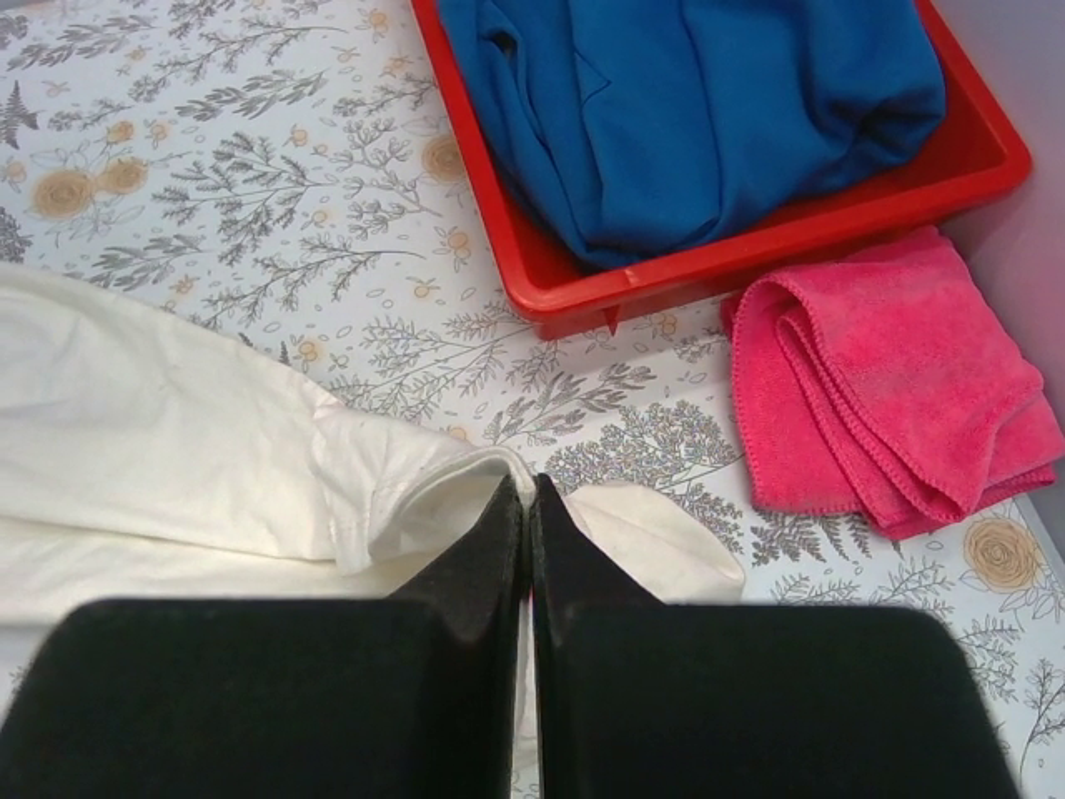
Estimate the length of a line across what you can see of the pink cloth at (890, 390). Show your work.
True span ≈ 16.8 cm
Endpoints: (741, 433), (1019, 353)
Span in pixels = √((1019 - 741)² + (433 - 353)²) = 289 px
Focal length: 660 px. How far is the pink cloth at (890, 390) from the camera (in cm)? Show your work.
Distance from the camera = focal length × true span / span in pixels = 660 × 16.8 / 289 = 38.4 cm
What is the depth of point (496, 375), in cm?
39.2
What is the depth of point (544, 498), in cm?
12.5
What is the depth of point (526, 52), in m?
0.375
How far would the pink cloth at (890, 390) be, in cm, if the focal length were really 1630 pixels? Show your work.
Distance from the camera = focal length × true span / span in pixels = 1630 × 16.8 / 289 = 94.8 cm
